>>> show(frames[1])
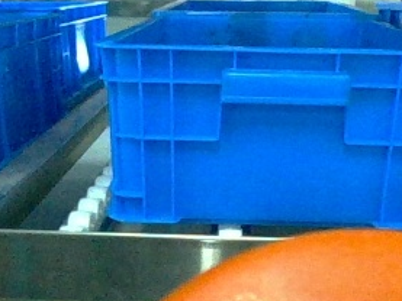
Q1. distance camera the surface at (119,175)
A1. 526mm.

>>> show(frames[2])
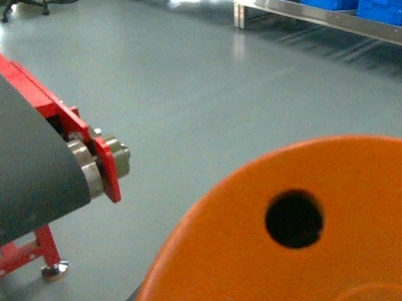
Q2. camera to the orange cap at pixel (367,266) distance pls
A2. 79mm.

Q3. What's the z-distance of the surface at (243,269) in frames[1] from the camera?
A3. 78mm.

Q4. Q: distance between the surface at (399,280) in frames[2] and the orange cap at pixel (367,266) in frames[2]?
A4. 7mm.

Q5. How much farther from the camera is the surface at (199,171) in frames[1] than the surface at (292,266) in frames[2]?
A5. 440mm.

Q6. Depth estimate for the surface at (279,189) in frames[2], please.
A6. 92mm.

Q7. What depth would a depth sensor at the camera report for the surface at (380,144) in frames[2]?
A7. 94mm.

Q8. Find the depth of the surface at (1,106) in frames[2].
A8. 625mm.

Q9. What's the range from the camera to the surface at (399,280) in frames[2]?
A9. 77mm.

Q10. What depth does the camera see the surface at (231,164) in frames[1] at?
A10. 517mm.

